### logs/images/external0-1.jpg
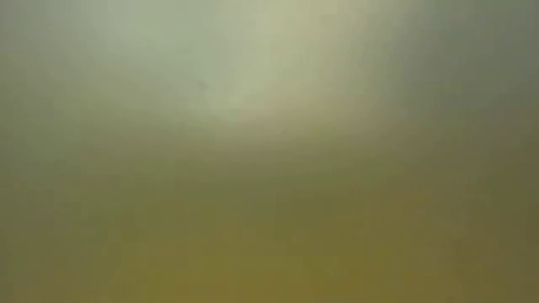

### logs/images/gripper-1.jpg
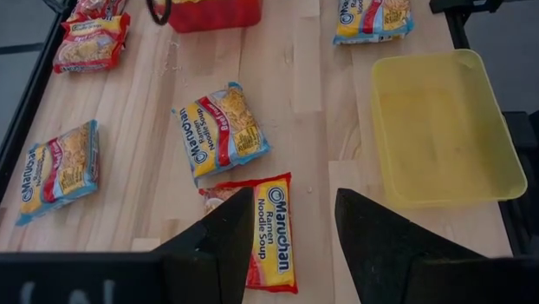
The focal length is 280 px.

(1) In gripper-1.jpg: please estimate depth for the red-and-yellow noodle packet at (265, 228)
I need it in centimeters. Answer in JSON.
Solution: {"result_cm": 33.1}
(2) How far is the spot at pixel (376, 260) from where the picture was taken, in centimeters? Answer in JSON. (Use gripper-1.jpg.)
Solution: {"result_cm": 7.2}
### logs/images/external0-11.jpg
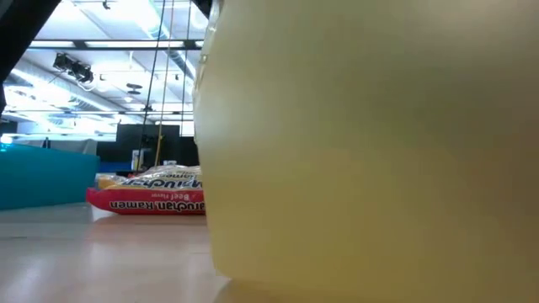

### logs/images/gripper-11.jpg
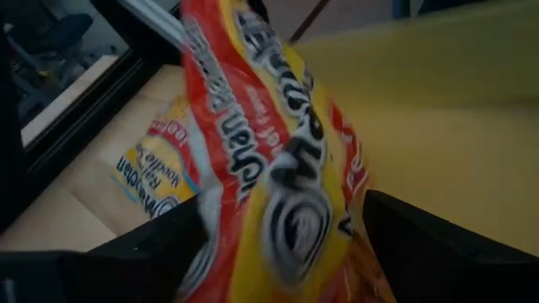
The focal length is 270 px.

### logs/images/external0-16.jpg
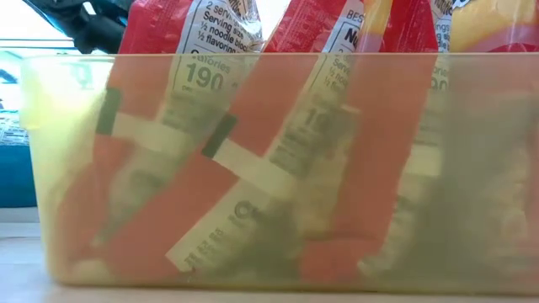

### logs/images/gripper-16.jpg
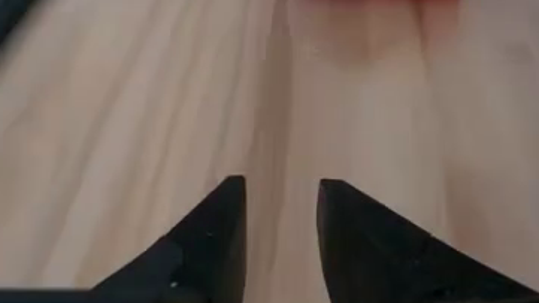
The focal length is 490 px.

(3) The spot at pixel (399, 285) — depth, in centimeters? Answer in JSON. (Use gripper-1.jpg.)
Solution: {"result_cm": 6.3}
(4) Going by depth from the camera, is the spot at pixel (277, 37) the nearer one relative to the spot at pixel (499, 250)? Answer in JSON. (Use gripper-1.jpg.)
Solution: {"result": false}
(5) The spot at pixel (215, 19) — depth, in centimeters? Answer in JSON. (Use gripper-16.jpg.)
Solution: {"result_cm": 45.3}
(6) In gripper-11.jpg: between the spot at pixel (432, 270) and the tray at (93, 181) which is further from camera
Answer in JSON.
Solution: {"result": "tray at (93, 181)"}
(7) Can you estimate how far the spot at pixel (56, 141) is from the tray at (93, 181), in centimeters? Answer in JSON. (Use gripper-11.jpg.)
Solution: {"result_cm": 9.2}
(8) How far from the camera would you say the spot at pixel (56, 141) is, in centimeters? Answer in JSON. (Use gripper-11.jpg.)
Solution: {"result_cm": 31.5}
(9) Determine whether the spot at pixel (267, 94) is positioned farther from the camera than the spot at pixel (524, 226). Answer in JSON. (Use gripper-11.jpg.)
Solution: {"result": false}
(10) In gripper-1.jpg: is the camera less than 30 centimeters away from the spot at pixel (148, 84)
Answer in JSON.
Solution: {"result": false}
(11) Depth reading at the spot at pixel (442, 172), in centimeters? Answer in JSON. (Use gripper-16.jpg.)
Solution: {"result_cm": 34.3}
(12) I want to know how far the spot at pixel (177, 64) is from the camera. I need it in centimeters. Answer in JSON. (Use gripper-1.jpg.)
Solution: {"result_cm": 50.2}
